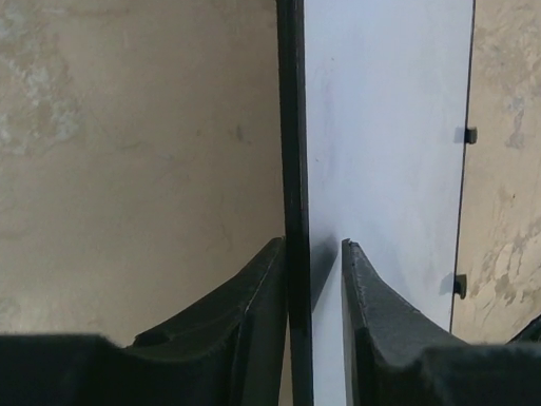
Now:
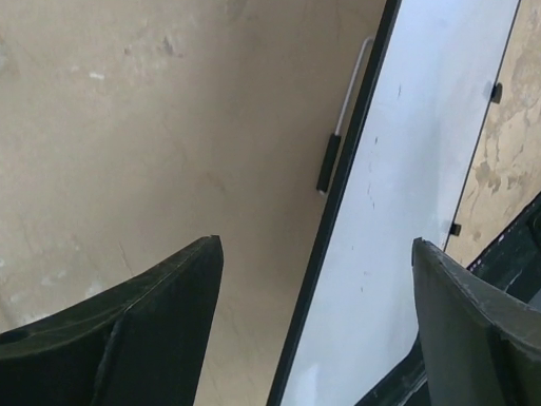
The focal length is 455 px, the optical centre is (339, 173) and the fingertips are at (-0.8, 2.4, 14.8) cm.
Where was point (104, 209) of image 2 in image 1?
[137, 292]
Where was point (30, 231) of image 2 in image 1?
[55, 308]
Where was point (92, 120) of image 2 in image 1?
[147, 199]
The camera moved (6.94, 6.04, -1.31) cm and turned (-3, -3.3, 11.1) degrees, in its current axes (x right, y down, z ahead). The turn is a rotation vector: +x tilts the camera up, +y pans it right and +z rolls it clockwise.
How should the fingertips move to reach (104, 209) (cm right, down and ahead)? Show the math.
Same point in image 1: (137, 292)
Lens distortion: small
Corrected for the turn = (137, 292) rotated by (3, 3.3, -11.1) degrees = (193, 297)
Disparity in x = 193 - 104 = 89 px
Pixels from centre = 193 - 339 = -146 px
Depth = (focal length * move right - pixels from centre * move ahead) / disparity = (455 * 6.94 - (-146) * (-1.31)) / 89 = (3157.7 - 191.26) / 89 = 2966.44 / 89 = 33.3 cm
Right of the camera ≈ -17.3 cm
Down from the camera ≈ 2.6 cm
From the fingertips = (right, down, depth) - fingertips = (-17.3, 2.6, 33.3) - (-0.8, 2.4, 14.8) = (-16.5, 0.2, 18.5) cm
If I closed now, would that point be between the fingertips? no
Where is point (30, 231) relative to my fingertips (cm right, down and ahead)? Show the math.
Same point in image 1: (55, 308)
Lens distortion: small
Corrected for the turn = (55, 308) rotated by (3, 3.3, -11.1) degrees = (121, 326)
Disparity in y = 326 - 231 = 95 px
Pixels from centre = 326 - 173 = 153 px
Depth = (focal length * move down - pixels from centre * move ahead) / disparity = (455 * 6.04 - 153 * (-1.31)) / 95 = (2748.2 - (-200.43)) / 95 = 2948.63 / 95 = 31.0 cm
Right of the camera ≈ -21.3 cm
Down from the camera ≈ 4.0 cm
From the fingertips = (right, down, depth) - fingertips = (-21.3, 4.0, 31.0) - (-0.8, 2.4, 14.8) = (-20.5, 1.6, 16.2) cm
If I closed now, would that point be between the fingertips? no
